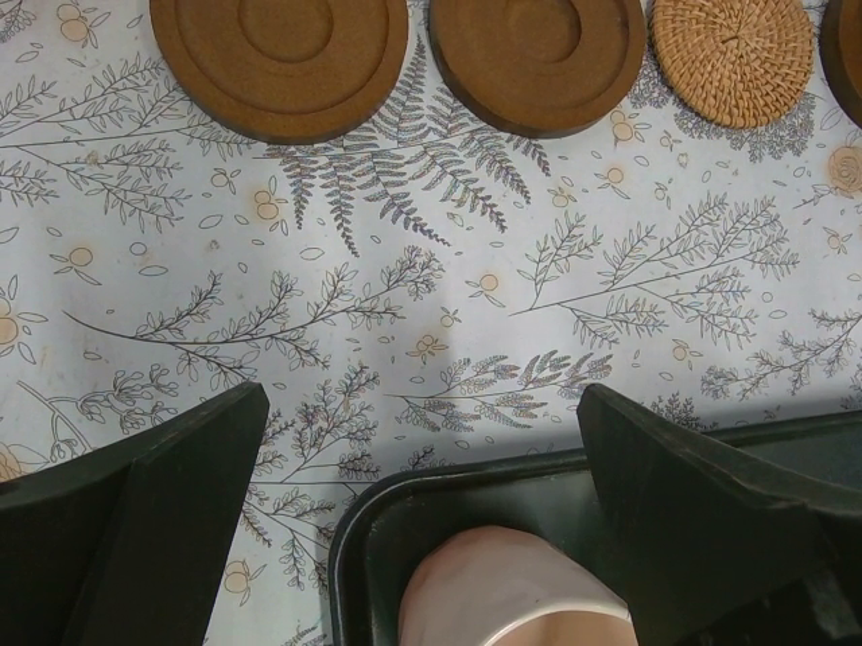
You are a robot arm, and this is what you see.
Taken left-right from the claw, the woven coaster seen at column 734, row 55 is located 0.16 m right.
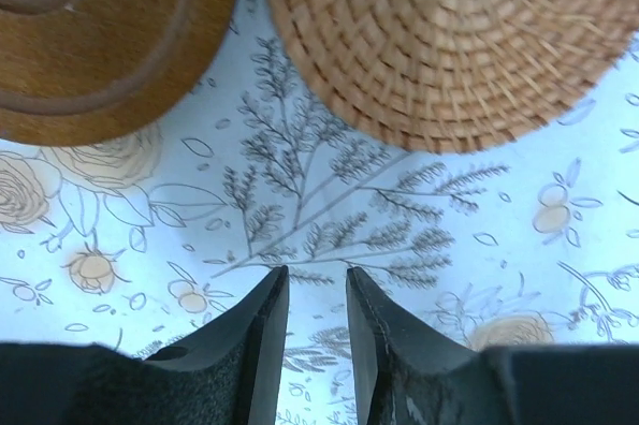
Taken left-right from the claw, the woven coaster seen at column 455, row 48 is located 0.04 m right.
